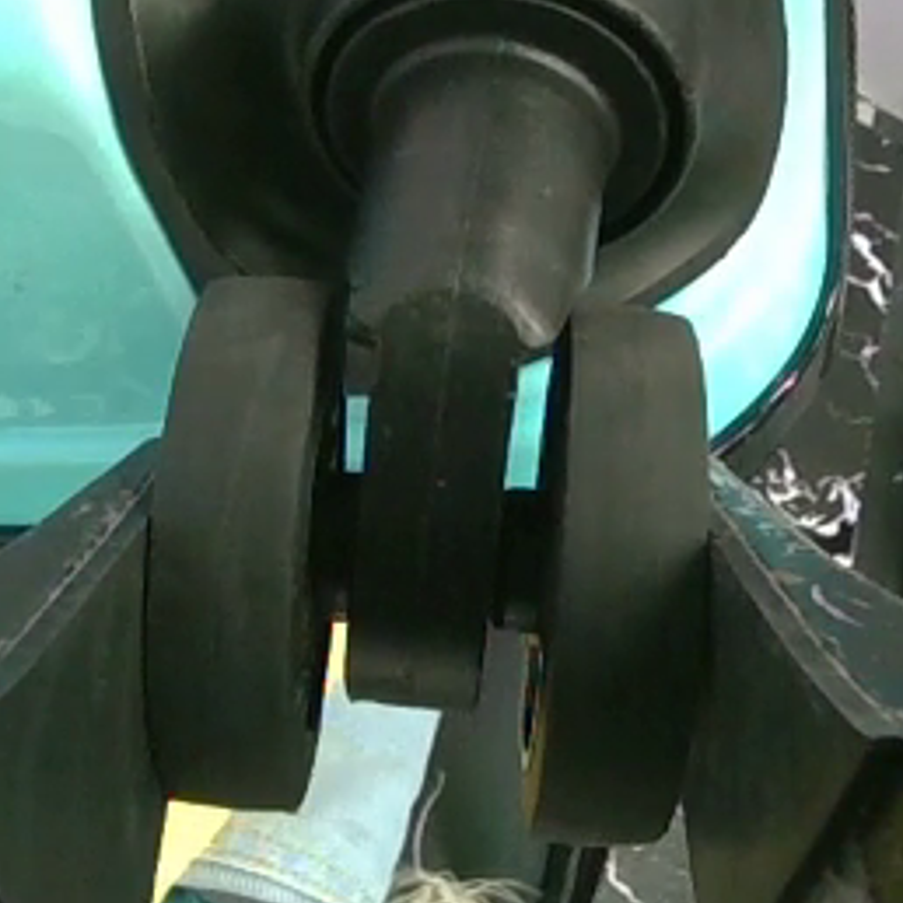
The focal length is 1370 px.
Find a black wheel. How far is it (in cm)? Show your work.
Location: (250, 435)
Endpoints: (230, 805), (253, 277)
Apparent size = √((253 - 230)² + (805 - 277)²) = 529 px
True size ≈ 4.8 cm
Depth = focal length × true size / apparent size = 1370 × 4.8 / 529 = 12.4 cm
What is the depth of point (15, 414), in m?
0.171
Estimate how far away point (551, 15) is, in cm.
13.3
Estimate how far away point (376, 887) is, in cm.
36.4
